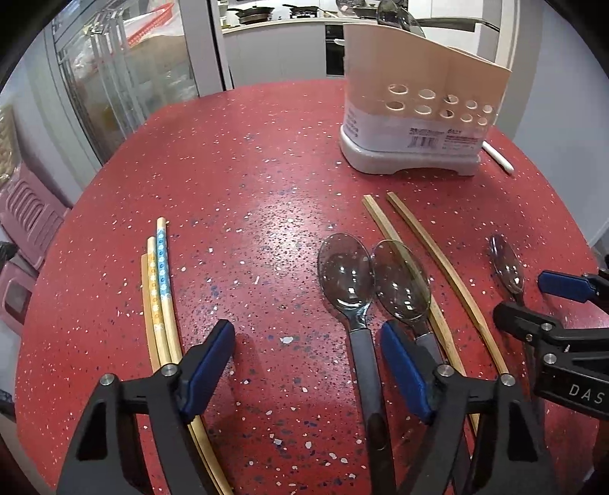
[INFO] the surface at (130, 331) z-depth: 12.3 centimeters
[INFO] depth gap the surface at (367, 163) vs the surface at (491, 249): 4.3 centimeters
[INFO] the surface at (192, 231) depth: 16.8 centimeters
[INFO] the surface at (287, 235) observed depth: 16.0 centimeters
[INFO] Euclidean the surface at (491, 249)–the surface at (367, 163): 12.6 centimeters
